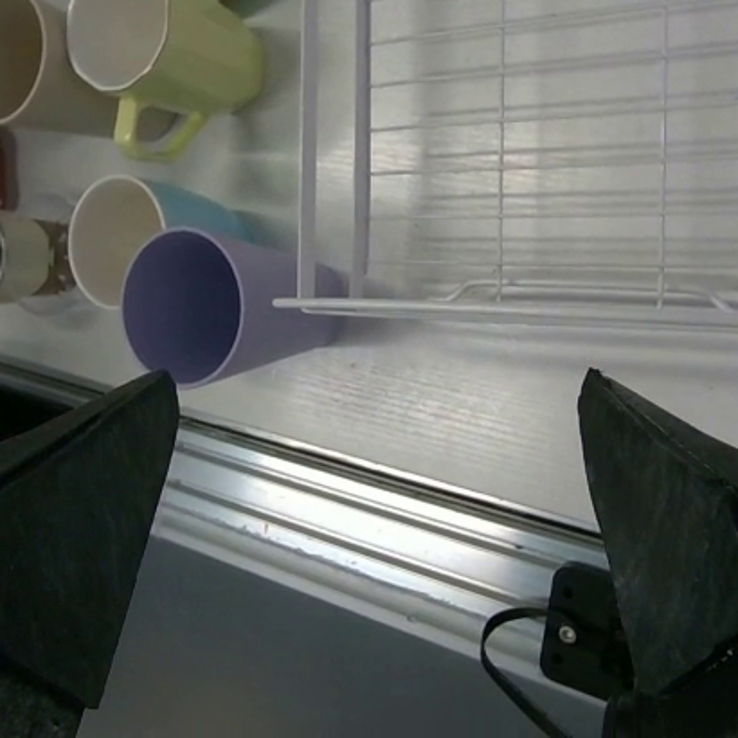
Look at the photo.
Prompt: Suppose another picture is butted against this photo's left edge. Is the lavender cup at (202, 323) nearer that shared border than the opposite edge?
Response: Yes.

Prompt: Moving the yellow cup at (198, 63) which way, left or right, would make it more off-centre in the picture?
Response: Left.

